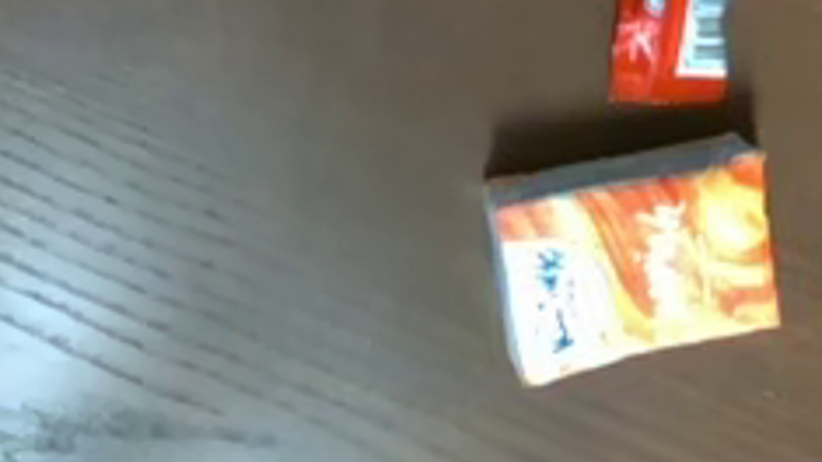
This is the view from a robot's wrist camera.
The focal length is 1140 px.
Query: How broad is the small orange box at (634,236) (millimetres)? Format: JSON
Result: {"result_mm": 51}
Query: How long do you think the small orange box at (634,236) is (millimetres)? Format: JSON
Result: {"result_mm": 72}
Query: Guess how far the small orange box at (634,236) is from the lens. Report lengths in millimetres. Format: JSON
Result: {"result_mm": 295}
